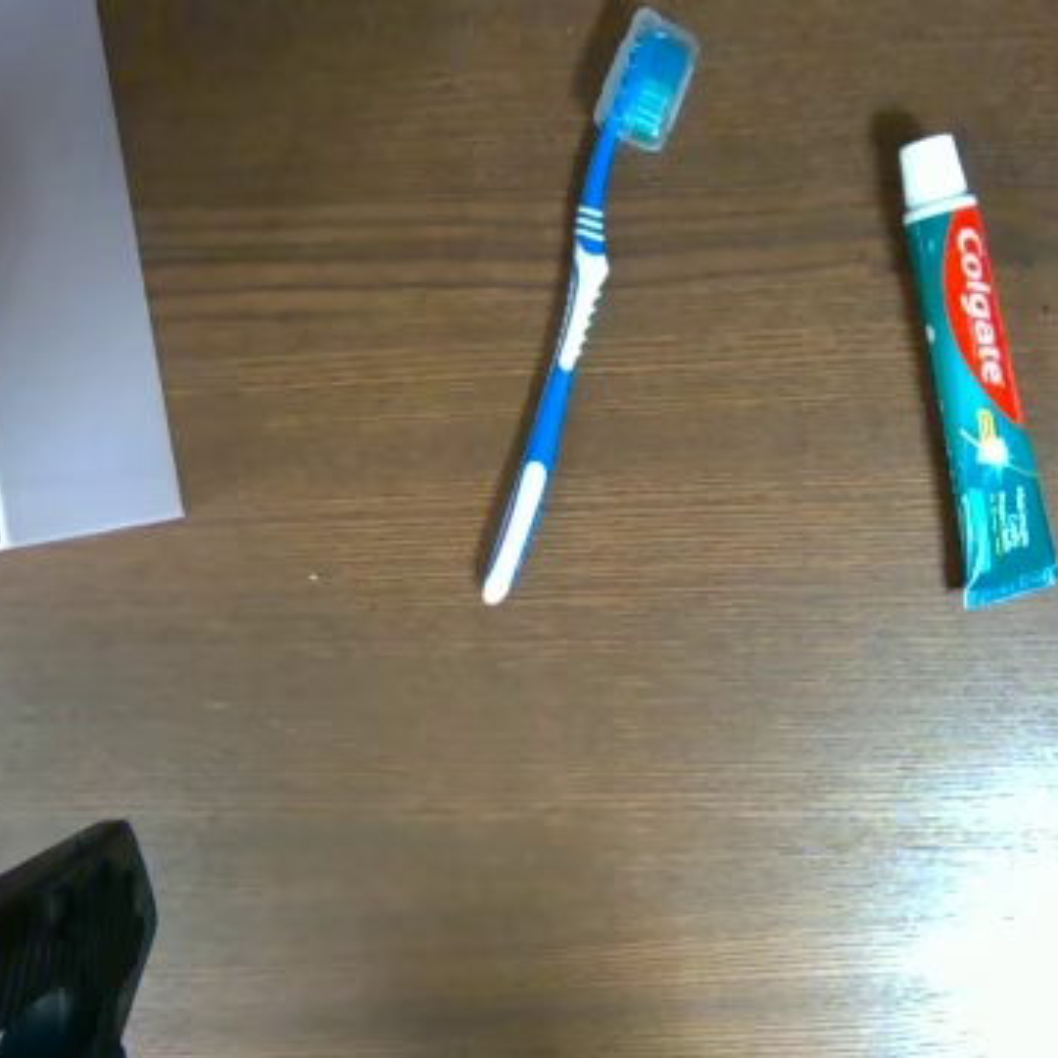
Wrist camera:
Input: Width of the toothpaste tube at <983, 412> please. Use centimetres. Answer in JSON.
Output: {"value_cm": 2.2}
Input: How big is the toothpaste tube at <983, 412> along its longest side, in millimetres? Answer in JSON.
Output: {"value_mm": 145}
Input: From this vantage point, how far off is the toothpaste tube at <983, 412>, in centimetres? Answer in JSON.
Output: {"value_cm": 29.4}
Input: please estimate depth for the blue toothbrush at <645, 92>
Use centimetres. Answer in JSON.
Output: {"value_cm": 29.5}
